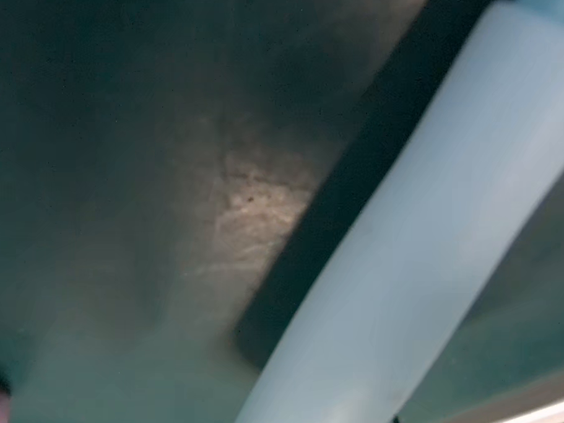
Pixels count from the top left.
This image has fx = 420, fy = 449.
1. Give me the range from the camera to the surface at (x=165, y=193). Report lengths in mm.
I'd estimate 78 mm.
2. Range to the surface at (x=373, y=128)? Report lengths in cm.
Estimated at 7.0 cm.
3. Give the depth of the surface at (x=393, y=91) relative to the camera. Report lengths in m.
Close to 0.066 m.
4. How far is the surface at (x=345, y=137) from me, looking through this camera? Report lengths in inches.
Approximately 2.8 in.
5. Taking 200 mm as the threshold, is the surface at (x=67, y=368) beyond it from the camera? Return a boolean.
False
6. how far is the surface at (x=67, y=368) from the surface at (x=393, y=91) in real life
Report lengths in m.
Looks like 0.108 m.
